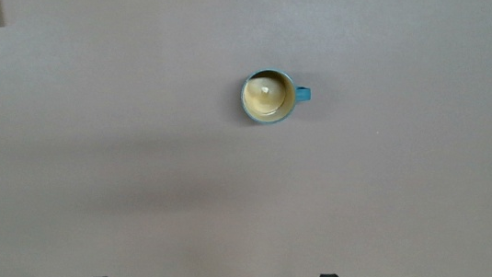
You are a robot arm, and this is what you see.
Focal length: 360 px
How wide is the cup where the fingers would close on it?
Looks like 9.4 cm.
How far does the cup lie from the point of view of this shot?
About 61.9 cm from the camera.
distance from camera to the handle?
The camera is 59.9 cm from the handle.
